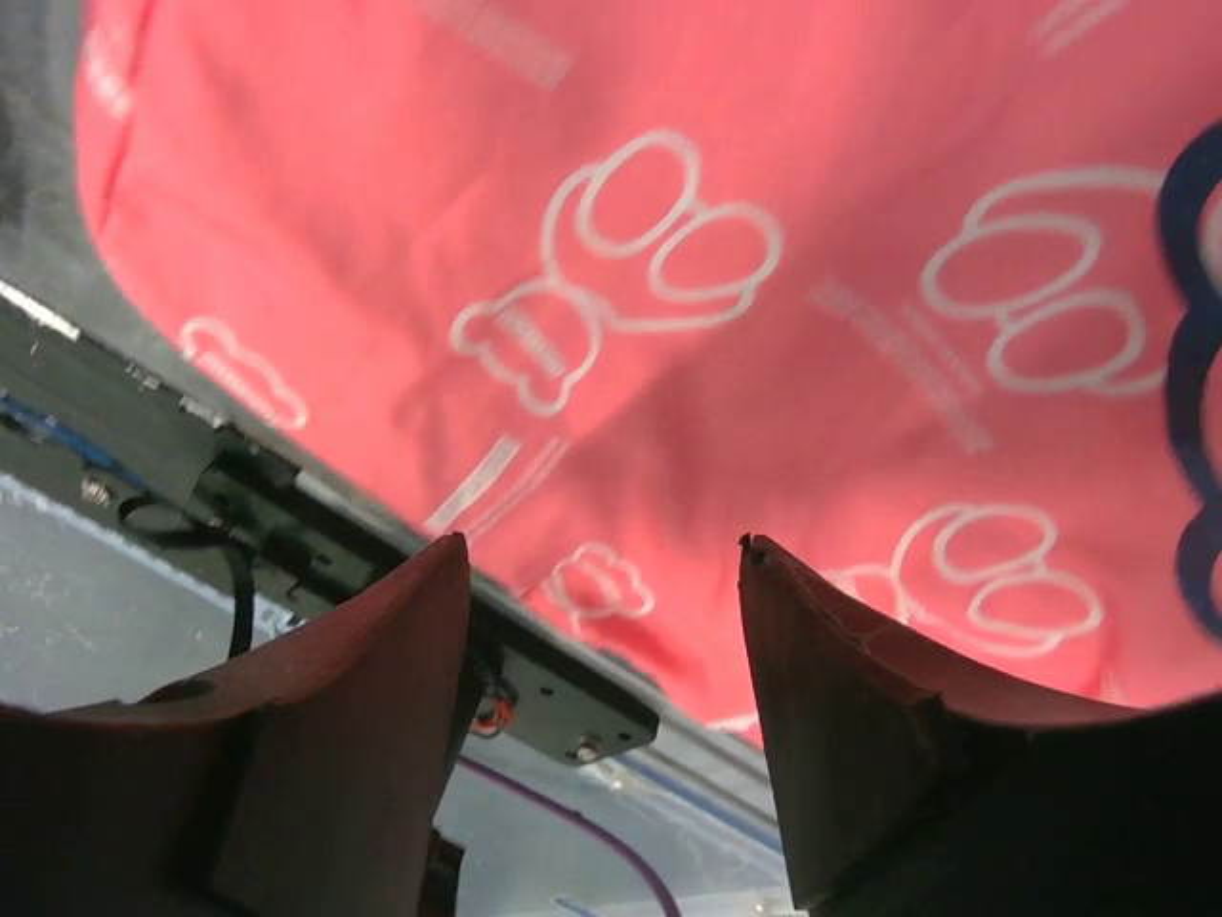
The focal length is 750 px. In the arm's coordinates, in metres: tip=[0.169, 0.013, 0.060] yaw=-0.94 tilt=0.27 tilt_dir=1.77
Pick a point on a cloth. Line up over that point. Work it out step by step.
Cloth: at (625, 285)
Going straight down, the gripper lands at: (626, 469)
Gap right in the picture ≈ -0.002 m
Gap up in the picture ≈ 0.043 m
Picture right, in the arm's axes = (cos(yaw), sin(yaw)) = (cos(-0.94), sin(-0.94)) = (0.590, -0.808)
Picture up, in the arm's axes = (-sin(yaw), cos(yaw)) = (0.808, 0.590)
Move = gap right × picture right + gap up × picture up = -0.002 × (0.590, -0.808) + 0.043 × (0.808, 0.590) = (0.034, 0.027) m
New position = tip + move = (0.169, 0.013) + (0.034, 0.027) = (0.203, 0.040) m
Distance to move = √(0.034² + 0.027²) = 0.043 m
Lined up already (within 0.02 m)? 0.043 ≥ 0.02, so no
